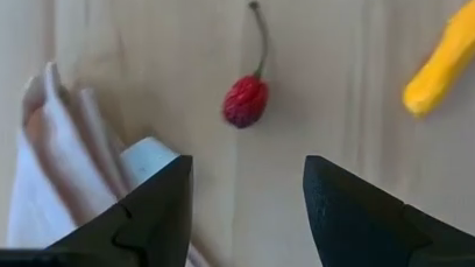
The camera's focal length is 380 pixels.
- the small red cherry @ (245, 103) above/below tool axis (wrist cam): up by 5 mm
- remaining stroke from the jaw tips to the small red cherry @ (245, 103): 51 mm
